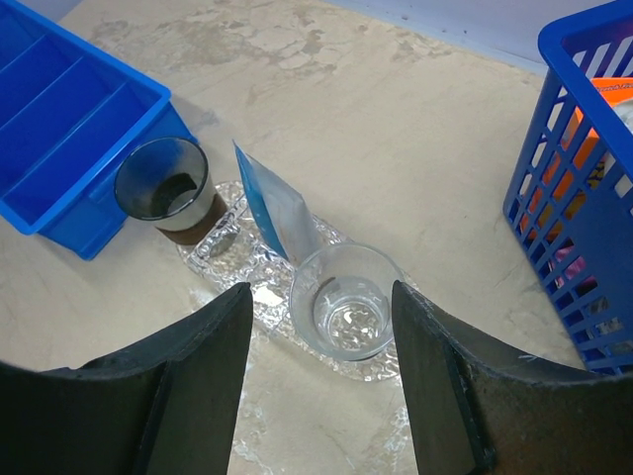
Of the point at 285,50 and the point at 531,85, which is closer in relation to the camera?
the point at 531,85

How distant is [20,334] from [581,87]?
21.02 inches

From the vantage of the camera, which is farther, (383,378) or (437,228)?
(437,228)

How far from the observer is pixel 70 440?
0.049 metres

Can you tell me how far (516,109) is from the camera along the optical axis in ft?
1.461

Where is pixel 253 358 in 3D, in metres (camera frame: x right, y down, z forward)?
(-0.067, 0.110, 0.370)

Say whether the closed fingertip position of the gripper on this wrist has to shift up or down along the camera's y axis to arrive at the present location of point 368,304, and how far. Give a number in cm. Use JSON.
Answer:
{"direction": "down", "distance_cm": 4.0}

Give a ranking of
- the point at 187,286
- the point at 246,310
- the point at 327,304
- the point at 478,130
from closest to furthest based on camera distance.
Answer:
the point at 246,310 → the point at 327,304 → the point at 187,286 → the point at 478,130

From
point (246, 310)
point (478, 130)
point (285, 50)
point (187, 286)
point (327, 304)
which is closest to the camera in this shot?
point (246, 310)

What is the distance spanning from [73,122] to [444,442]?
0.588 m

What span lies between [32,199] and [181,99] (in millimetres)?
213

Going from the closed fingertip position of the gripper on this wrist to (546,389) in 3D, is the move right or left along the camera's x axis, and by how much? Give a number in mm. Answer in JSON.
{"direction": "right", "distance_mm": 28}

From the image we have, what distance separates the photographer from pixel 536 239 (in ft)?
1.101

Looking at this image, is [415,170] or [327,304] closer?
[327,304]

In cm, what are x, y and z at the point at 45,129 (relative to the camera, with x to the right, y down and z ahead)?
(-35.2, -14.4, 48.4)

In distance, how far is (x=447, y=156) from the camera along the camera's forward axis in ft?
1.416

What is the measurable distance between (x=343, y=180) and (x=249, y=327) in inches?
12.24

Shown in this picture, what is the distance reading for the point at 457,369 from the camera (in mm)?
76

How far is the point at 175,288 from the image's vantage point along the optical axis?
407 millimetres

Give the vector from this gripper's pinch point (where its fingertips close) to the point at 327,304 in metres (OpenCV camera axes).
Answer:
(0.005, 0.041, 0.228)

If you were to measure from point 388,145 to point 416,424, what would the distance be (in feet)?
1.236

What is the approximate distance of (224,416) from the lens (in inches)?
4.22

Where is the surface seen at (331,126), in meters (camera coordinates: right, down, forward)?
(0.009, -0.140, 0.466)

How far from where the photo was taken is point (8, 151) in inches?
18.29

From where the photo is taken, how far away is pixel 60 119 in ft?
1.615

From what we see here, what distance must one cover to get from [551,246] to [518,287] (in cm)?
6.5

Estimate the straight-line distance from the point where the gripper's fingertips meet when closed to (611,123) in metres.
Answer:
0.177
